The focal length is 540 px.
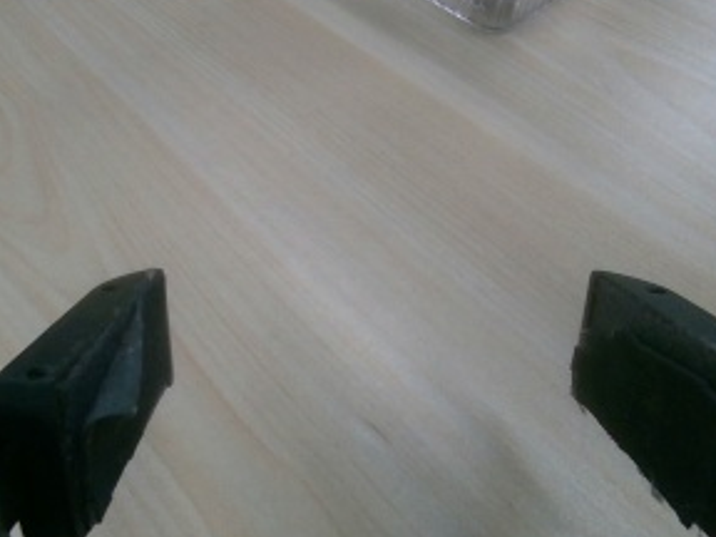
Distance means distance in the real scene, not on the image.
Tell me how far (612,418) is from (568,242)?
7.9 centimetres

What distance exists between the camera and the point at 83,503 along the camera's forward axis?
0.07 metres

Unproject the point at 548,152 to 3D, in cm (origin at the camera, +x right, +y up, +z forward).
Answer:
(6.1, 3.7, 17.8)

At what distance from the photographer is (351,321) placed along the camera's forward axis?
0.483ft

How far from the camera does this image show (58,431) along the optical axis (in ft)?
0.20

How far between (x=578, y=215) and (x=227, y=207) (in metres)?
0.11

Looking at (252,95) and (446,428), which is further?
(252,95)

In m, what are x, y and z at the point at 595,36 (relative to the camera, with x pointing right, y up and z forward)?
(0.089, 0.087, 0.207)

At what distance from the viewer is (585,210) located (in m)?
0.17

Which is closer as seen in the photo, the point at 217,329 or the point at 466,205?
the point at 217,329

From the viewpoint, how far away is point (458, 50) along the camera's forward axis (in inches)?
8.00

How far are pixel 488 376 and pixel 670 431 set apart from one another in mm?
62

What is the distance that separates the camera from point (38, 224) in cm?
16.4

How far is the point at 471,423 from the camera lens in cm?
13.4

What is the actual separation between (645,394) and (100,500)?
3.12 inches

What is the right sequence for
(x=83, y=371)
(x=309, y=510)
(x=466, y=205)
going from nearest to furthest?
(x=83, y=371)
(x=309, y=510)
(x=466, y=205)

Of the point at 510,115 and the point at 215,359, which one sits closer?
the point at 215,359

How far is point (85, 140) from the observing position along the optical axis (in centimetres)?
18.2

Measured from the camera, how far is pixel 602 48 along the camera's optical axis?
20.3 cm

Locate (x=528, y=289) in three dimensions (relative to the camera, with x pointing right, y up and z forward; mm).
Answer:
(47, -6, 153)

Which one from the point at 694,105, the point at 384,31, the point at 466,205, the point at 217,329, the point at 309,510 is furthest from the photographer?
the point at 384,31

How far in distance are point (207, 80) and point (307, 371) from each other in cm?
12.0
